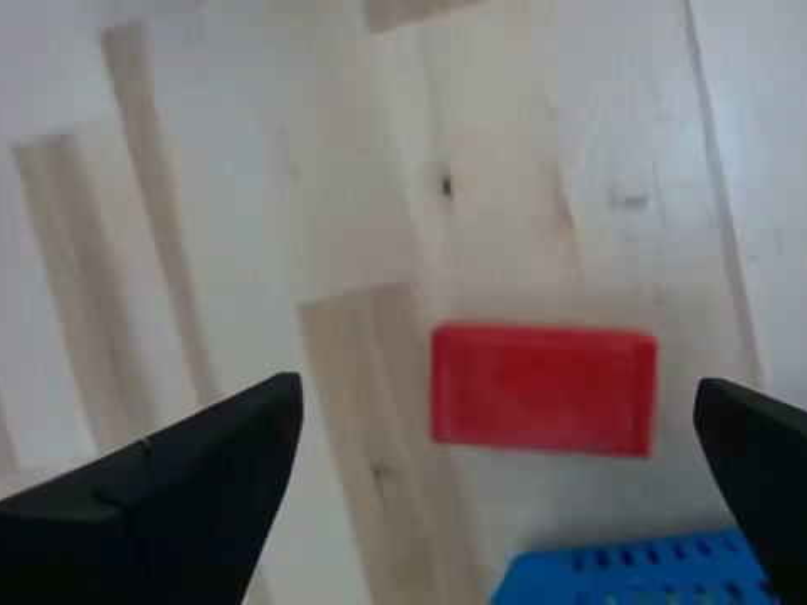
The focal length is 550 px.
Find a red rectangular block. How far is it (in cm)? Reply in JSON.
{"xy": [543, 387], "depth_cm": 15.3}
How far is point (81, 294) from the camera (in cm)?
18.9
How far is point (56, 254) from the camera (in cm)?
18.9
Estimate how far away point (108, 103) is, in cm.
18.0
